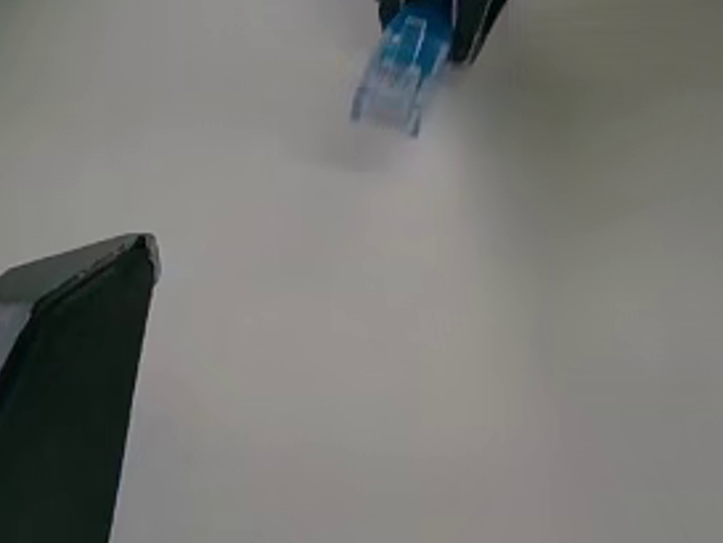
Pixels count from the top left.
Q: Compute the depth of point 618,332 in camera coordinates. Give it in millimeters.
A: around 158 mm
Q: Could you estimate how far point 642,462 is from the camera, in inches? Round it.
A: around 6 in
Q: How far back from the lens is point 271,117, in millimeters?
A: around 188 mm
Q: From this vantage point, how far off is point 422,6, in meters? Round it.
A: around 0.18 m
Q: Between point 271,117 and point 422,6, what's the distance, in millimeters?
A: around 33 mm
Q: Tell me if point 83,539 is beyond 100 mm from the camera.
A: no
